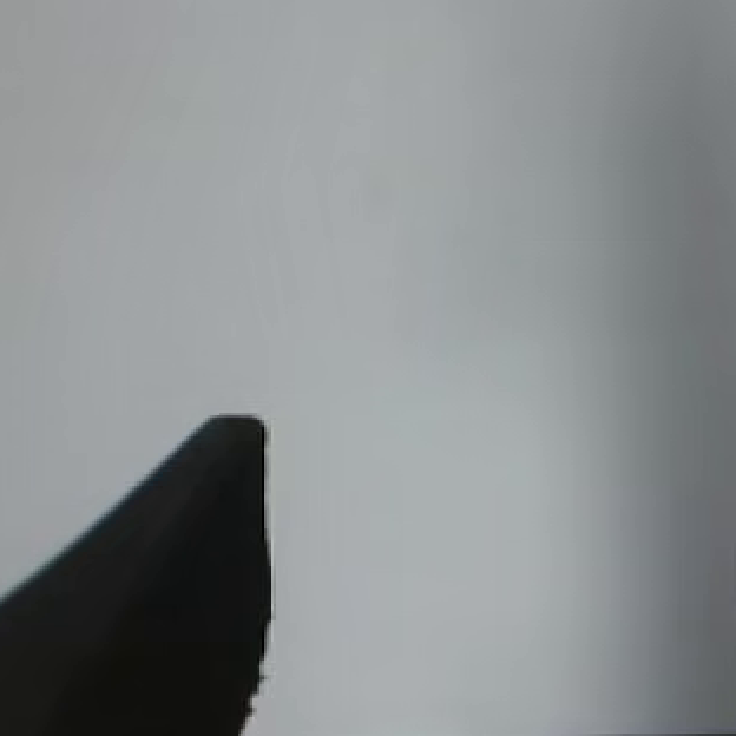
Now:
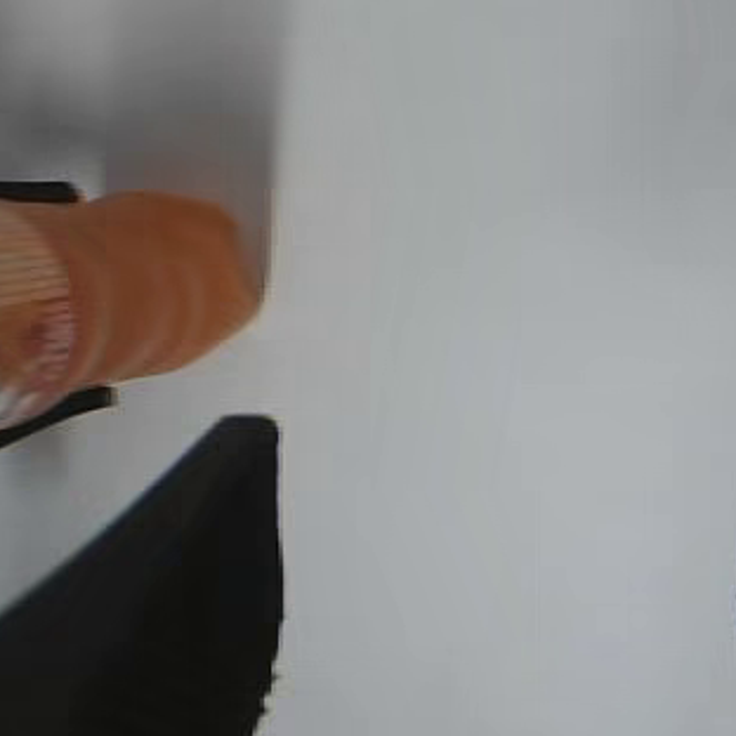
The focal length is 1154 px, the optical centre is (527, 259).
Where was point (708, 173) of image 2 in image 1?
[307, 16]
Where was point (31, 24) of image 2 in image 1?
out of view
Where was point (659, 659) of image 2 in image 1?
[316, 477]
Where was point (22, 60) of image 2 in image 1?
out of view
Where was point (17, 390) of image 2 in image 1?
out of view
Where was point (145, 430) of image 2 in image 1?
out of view
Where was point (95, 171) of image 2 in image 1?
out of view
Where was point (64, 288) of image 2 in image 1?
out of view
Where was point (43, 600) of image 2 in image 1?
on the gripper
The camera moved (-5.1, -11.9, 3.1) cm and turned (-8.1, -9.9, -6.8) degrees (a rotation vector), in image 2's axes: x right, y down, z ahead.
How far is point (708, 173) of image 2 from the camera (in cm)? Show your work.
Match in image 1: (307, 16)
Lens distortion: small
Without the rotation = (307, 16) rotated by (8.1, 9.9, 6.8) degrees = (545, -169)
Parallax in y = -169 - 173 = -342 px
Pixels from centre = -169 - 259 = -428 px
Depth = (focal length × move down - pixels from centre × move ahead) / parallax = (1154 × (-11.9) - (-428) × 3.1) / (-342) = (-13732.6 - (-1326.8)) / (-342) = -12405.8 / (-342) = 36.3 cm
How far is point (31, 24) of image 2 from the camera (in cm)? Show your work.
Match in image 1: out of view, so can't triangulate
Estimated depth ≈ 40.8 cm
